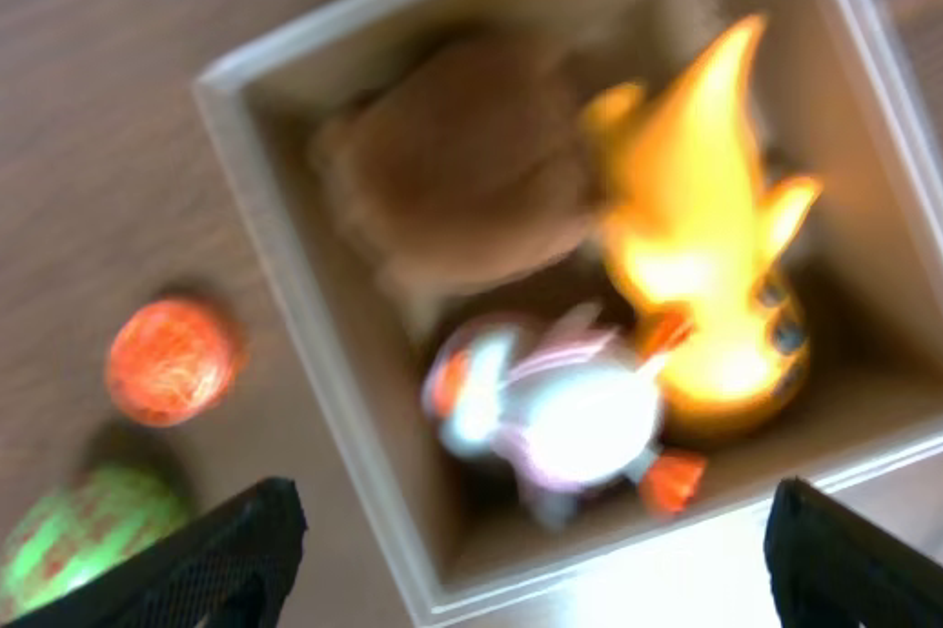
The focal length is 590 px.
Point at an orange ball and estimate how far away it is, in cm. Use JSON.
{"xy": [173, 363], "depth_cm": 26.6}
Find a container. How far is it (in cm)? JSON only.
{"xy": [916, 388], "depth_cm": 19.4}
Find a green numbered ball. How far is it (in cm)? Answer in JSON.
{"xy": [104, 517], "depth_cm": 26.0}
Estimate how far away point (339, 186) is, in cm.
20.9
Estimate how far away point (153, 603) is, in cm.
6.5
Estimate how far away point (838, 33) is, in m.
0.170
